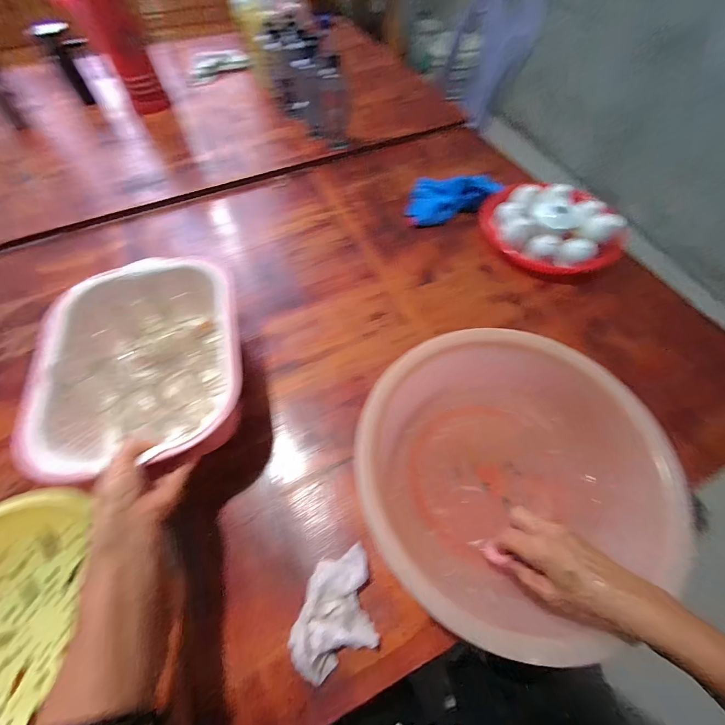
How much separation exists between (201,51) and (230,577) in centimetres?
140.3

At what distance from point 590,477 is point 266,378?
1.526 ft

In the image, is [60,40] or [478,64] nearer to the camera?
[60,40]

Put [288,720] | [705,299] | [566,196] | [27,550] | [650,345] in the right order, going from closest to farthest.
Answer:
[288,720] → [27,550] → [650,345] → [566,196] → [705,299]

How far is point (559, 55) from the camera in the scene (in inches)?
52.26

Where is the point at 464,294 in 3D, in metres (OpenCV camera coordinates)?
(0.182, -0.122, 0.602)

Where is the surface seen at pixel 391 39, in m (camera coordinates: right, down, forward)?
(0.170, -1.872, 1.953)

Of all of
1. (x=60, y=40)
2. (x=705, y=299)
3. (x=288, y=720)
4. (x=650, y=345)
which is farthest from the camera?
(x=705, y=299)

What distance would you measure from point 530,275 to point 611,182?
1.18 metres

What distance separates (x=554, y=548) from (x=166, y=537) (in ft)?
1.40

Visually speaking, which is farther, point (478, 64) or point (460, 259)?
point (478, 64)

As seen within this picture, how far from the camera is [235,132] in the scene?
89.6cm

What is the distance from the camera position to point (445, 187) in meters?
0.71

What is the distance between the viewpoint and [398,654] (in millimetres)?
366

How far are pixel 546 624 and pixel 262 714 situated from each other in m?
0.30

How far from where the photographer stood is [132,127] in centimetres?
100.4

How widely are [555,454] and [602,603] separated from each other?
201 mm

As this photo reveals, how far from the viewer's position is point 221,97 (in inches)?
41.01

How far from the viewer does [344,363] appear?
1.776 feet

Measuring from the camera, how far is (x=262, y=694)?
0.35m

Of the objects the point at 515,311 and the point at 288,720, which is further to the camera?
the point at 515,311

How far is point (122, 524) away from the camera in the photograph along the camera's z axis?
0.954ft

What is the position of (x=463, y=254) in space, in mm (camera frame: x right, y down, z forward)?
(193, -205, 643)
